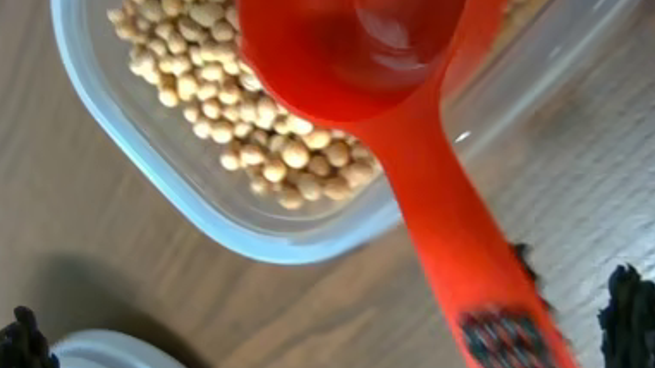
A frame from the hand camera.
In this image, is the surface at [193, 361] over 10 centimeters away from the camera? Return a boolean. True
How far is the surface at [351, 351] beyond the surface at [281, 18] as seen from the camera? 11 centimeters.
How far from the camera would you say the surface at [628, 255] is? 18 centimeters.
